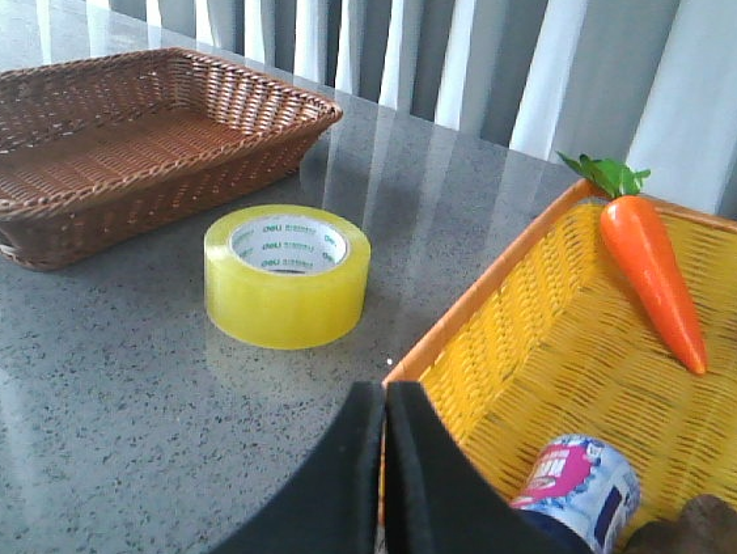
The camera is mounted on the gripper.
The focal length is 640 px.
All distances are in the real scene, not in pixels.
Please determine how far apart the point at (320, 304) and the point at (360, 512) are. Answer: Best guess: 341mm.
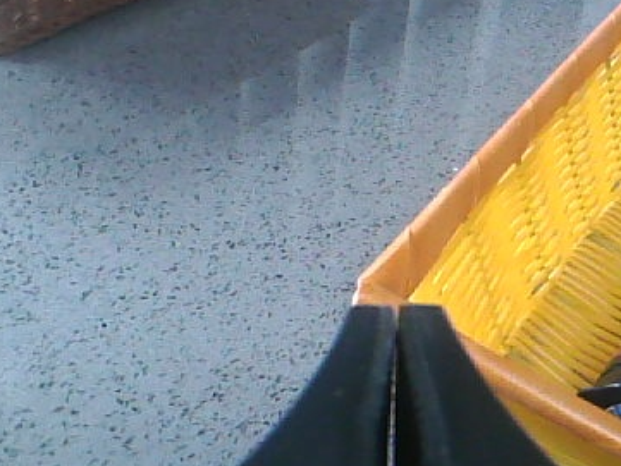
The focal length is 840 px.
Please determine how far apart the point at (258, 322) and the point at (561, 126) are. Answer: Best guess: 138mm.
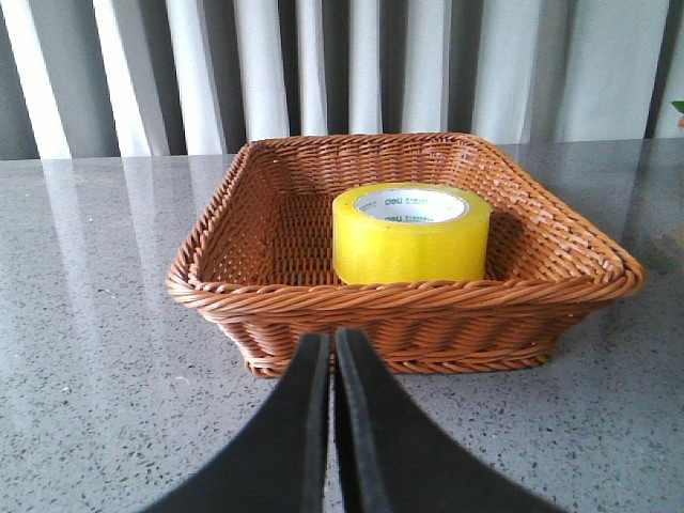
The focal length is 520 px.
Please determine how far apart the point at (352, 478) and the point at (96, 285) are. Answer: Best guess: 374mm.
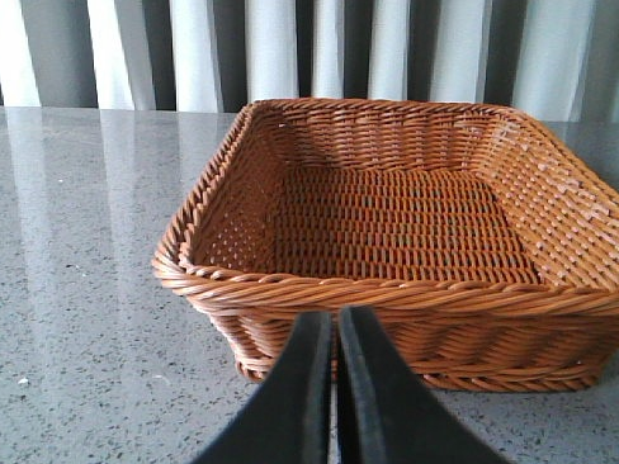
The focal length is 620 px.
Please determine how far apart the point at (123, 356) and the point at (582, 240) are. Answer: Best guess: 256mm.
